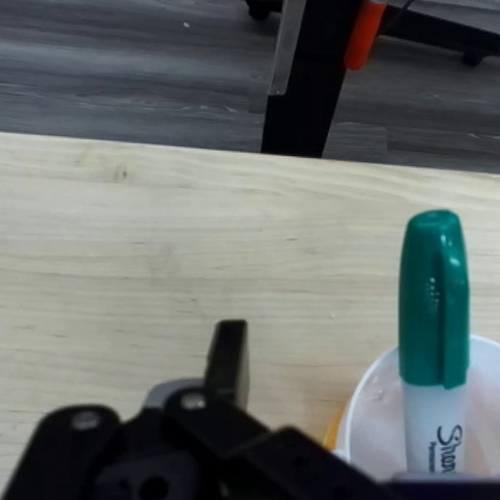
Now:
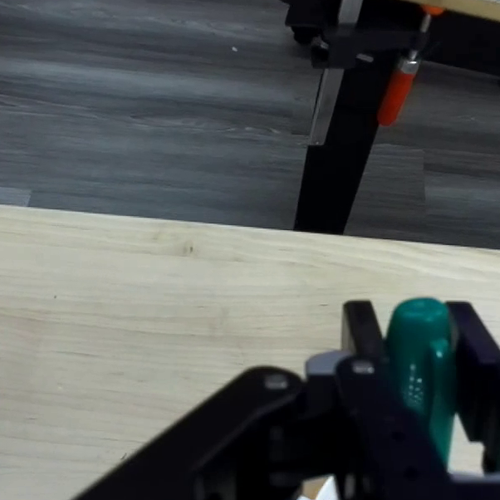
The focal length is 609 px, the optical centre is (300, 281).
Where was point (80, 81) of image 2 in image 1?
[19, 58]
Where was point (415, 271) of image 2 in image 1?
[402, 198]
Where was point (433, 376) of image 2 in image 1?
moved
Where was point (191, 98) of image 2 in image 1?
[141, 76]
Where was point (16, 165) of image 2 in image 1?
out of view
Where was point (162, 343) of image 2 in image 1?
[87, 288]
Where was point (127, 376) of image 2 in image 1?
[40, 330]
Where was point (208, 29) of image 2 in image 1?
[157, 4]
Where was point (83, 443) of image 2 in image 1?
out of view
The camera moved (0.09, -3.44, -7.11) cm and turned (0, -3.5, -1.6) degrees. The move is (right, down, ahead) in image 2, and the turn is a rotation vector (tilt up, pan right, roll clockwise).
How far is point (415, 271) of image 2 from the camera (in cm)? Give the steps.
Same point in image 1: (402, 198)
Lens distortion: small
Corrected for the turn = (402, 198) rotated by (0, 3.5, 1.6) degrees = (443, 200)
Disparity in y = 200 − 271 = -71 px
Pixels from centre = 200 − 281 = -81 px
Depth = (focal length × move down − pixels from centre × move ahead) ÷ disparity = (609 × (-3.44) − (-81) × (-7.11)) ÷ (-71) = (-2094.96 − 575.91) ÷ (-71) = -2670.87 ÷ (-71) = 37.6 cm
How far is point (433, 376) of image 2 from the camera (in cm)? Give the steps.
Same point in image 1: it moved, so can't triangulate
Depth ≈ 15.5 cm
